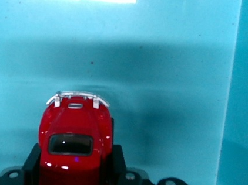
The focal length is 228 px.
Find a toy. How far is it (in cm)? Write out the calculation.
Location: (76, 145)
Endpoints: (41, 153), (111, 153)
Size in the image = 111 - 41 = 70 px
Actual size ≈ 4.1 cm
Depth = focal length * actual size / size in the image = 228 * 4.1 / 70 = 13.4 cm
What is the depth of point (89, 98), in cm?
15.1
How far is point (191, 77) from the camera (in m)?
0.18
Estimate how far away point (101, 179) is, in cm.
12.1
